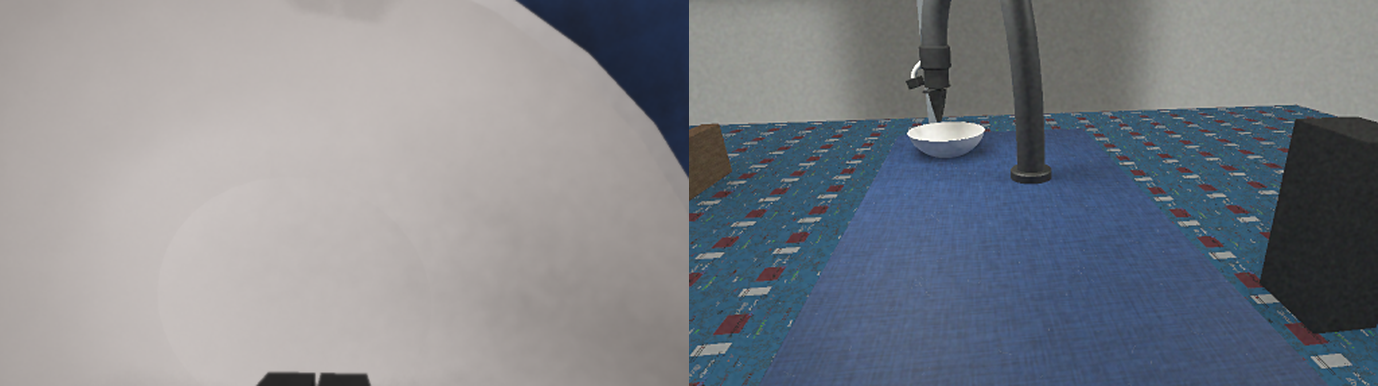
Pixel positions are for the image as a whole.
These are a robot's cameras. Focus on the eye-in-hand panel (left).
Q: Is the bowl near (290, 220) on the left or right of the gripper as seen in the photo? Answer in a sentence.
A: Compared with the jaws, the bowl near (290, 220) is off to the left.
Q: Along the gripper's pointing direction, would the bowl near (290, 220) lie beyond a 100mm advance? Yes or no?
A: No
